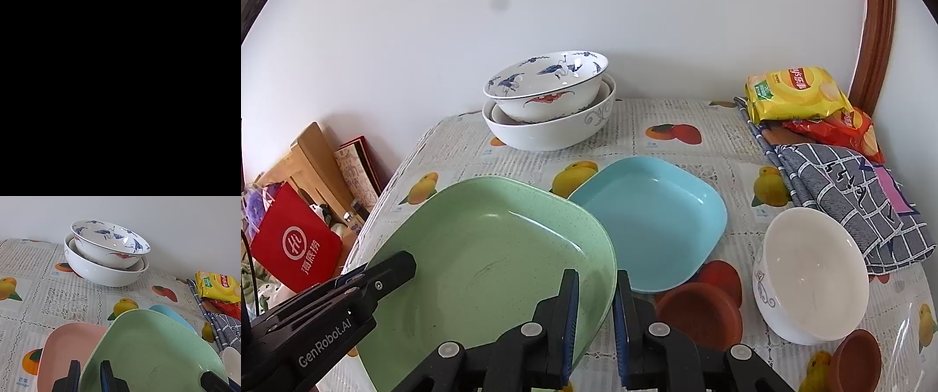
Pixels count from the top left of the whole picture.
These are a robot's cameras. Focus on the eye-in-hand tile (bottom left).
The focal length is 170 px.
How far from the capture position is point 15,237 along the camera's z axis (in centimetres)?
40.8

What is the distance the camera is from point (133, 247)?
16.25 inches

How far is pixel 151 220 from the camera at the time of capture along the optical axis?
45.6cm

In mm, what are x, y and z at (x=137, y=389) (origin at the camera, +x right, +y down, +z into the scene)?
(18, 82, 128)

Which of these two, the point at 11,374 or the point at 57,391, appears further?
the point at 11,374

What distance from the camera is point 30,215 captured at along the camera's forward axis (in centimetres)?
38.4

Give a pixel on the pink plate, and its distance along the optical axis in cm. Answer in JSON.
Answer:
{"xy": [65, 349], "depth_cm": 21.0}

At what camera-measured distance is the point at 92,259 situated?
0.323 meters

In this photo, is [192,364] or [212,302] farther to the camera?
[212,302]

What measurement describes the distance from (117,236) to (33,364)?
365 millimetres

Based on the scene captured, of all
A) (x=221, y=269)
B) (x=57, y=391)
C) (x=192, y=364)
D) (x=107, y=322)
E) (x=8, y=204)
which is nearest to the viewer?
(x=57, y=391)

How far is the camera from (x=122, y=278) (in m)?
0.324

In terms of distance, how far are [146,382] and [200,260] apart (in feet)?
1.777

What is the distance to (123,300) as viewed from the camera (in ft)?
1.110

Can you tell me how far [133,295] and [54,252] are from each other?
232 millimetres

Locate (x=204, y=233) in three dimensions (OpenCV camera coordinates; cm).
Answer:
(29.2, -21.4, 49.5)

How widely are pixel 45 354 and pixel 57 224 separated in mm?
372

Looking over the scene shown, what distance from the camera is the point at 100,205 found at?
0.410 metres
